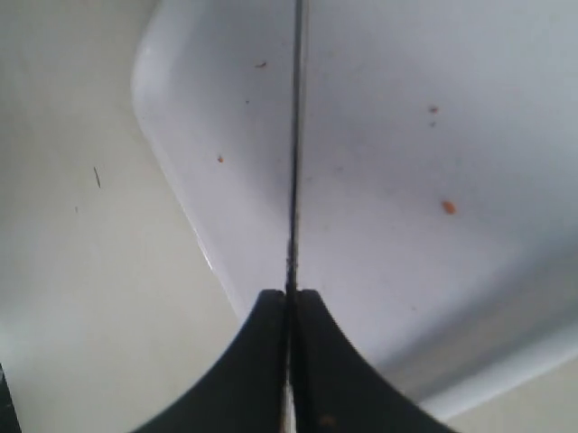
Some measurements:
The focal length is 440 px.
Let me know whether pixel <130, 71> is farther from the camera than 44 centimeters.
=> No
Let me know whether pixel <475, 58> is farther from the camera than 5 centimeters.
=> Yes
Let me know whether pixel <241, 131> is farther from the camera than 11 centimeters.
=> Yes
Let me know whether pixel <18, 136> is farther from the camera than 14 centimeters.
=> Yes
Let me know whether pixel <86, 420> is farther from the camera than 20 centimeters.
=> Yes
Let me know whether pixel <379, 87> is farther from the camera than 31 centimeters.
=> No
